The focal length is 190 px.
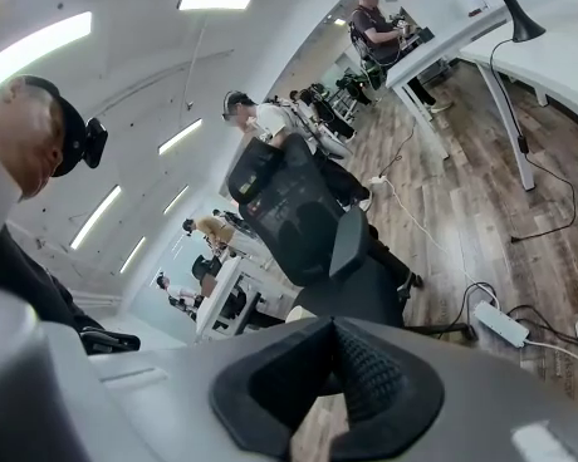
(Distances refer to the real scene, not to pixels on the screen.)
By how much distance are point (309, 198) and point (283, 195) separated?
0.13m

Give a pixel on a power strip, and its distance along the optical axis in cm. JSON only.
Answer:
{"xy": [499, 322], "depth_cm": 37.3}

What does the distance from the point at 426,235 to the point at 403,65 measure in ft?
4.12

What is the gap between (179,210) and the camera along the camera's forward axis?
5258mm

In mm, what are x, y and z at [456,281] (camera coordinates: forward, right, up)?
(650, 763, -251)

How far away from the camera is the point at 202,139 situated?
446.7 centimetres

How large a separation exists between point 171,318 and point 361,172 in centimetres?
466.2

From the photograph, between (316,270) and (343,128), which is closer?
(316,270)

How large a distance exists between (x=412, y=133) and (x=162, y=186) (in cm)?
594.1

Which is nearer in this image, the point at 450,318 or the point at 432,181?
the point at 450,318

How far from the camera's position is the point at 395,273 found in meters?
0.46

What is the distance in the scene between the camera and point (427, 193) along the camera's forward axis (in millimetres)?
1107

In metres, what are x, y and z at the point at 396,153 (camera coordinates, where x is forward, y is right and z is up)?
(1.796, 1.171, 0.880)

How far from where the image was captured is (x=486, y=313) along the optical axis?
0.43 meters

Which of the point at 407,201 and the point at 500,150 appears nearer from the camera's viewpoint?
the point at 500,150

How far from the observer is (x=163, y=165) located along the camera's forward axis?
4658 mm

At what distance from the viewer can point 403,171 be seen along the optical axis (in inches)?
59.35

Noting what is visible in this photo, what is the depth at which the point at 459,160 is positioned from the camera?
968 millimetres
